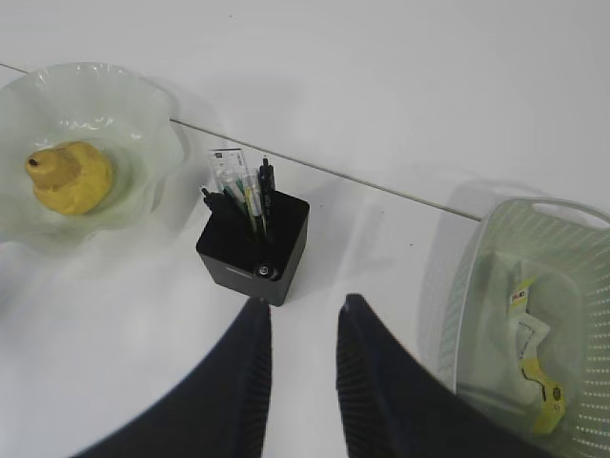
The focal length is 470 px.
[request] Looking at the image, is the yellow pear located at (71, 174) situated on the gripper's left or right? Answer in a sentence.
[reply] The yellow pear located at (71, 174) lies to the gripper's left.
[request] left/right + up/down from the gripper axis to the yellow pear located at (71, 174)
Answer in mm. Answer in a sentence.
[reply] The sideways and vertical offset from the gripper's axis to the yellow pear located at (71, 174) is 212 mm left and 79 mm down.
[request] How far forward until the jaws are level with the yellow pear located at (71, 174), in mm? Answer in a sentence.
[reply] The approach-axis offset between the TCP and the yellow pear located at (71, 174) is 325 mm.
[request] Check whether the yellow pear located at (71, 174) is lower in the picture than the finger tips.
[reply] No.
